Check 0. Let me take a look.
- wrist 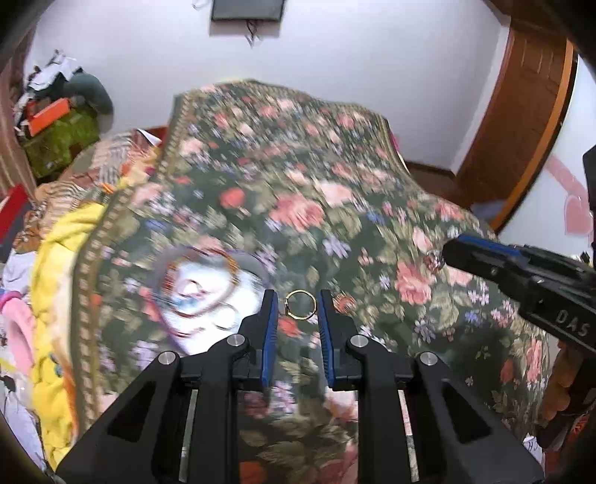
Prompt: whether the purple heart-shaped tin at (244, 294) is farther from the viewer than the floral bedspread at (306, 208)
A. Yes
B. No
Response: B.

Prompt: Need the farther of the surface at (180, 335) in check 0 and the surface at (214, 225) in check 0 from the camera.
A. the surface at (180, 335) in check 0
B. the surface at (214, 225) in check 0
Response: B.

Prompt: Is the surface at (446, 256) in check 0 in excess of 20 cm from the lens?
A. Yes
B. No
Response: B.

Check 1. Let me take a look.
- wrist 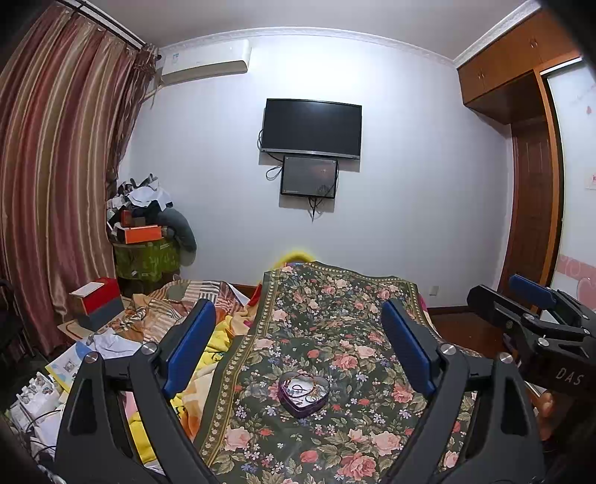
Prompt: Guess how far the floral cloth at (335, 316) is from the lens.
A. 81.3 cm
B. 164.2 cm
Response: A.

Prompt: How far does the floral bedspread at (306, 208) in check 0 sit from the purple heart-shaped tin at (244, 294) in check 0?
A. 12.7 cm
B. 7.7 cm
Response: A.

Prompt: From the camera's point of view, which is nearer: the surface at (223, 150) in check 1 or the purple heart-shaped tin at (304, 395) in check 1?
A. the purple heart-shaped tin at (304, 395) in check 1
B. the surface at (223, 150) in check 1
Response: A.

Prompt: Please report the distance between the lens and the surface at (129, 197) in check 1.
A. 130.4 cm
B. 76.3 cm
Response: A.

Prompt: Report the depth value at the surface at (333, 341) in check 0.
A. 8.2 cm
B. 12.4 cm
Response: A.

